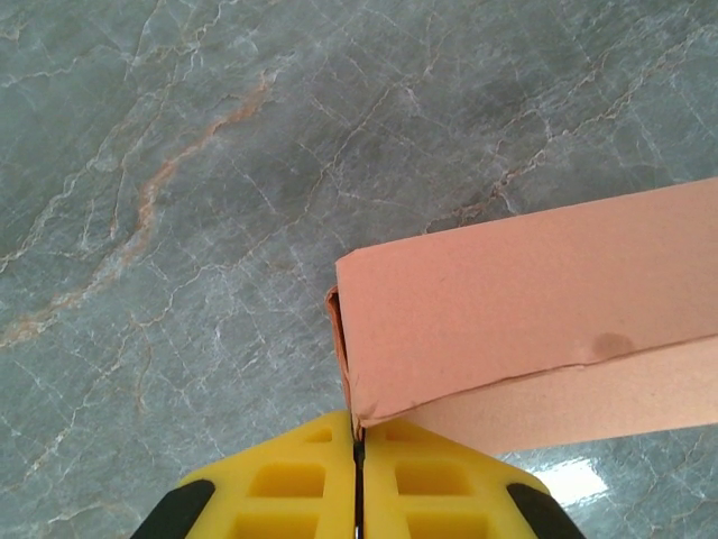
Tell me the distance from the viewpoint to the spot at pixel 84,94.

Maybe 19.5 cm.

What is the depth value of the spot at pixel 422,213?

19.6 cm from the camera.

camera to the spot at pixel 580,314 distance pls

I'd estimate 9.0 cm.

Is the spot at pixel 168,149 farther from the camera than the spot at pixel 601,263, or is it the other way around?

The spot at pixel 168,149 sits farther back.

